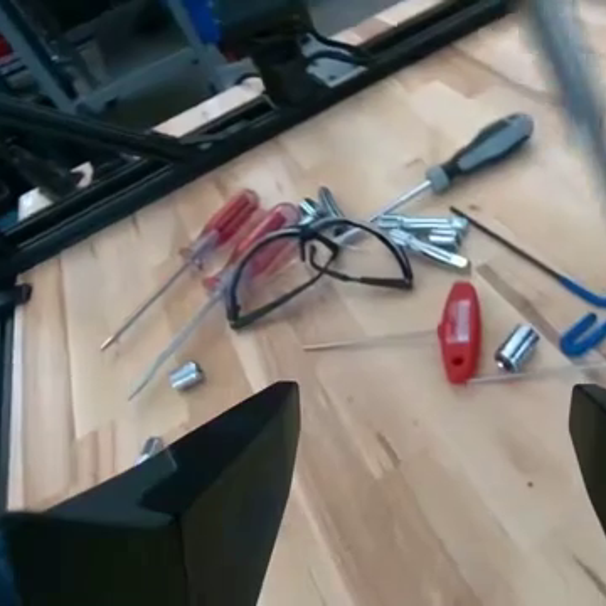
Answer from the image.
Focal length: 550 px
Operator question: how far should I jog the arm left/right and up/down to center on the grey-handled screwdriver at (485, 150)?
right by 0.071 m, then up by 0.018 m
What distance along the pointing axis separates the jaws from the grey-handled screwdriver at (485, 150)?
0.370 m
